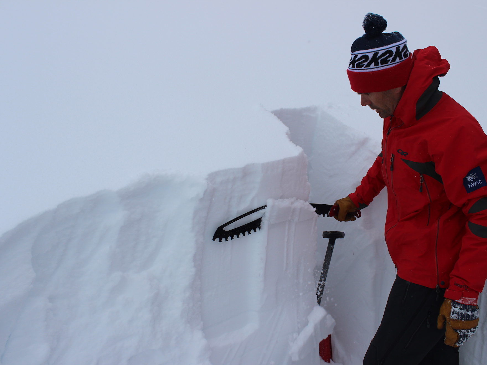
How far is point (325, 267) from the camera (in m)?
1.913
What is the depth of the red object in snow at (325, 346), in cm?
208.0
